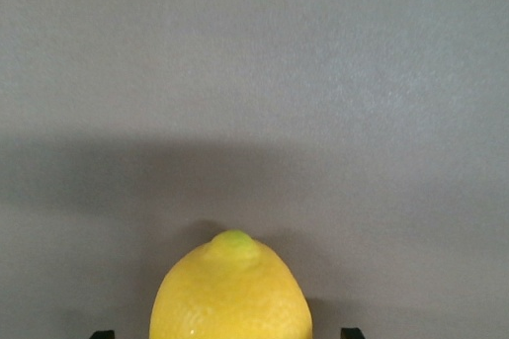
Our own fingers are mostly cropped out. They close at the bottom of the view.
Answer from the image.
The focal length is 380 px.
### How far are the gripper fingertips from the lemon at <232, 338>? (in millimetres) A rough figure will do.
My estimate: 40 mm.

